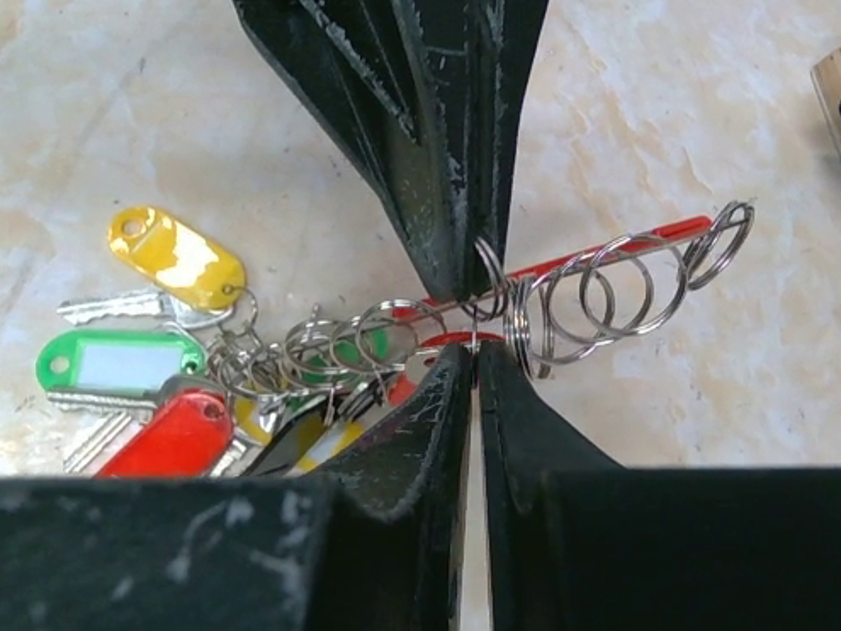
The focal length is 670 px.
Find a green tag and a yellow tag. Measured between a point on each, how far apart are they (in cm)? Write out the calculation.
Green tag: pixel (101, 361), depth ~ 21.2 cm
Yellow tag: pixel (150, 240), depth ~ 22.5 cm
Gap across the image ~ 4.0 cm
Depth gap = 22.5 - 21.2 = 1.3 cm
Straight-line distance = sqrt(gap across the image**2 + depth gap**2) = sqrt(4.0**2 + 1.3**2) = 4.2 cm
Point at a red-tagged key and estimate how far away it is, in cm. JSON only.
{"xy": [184, 437], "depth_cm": 20.0}
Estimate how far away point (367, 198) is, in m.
0.259
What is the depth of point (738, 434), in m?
0.286
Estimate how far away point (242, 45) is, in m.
0.260
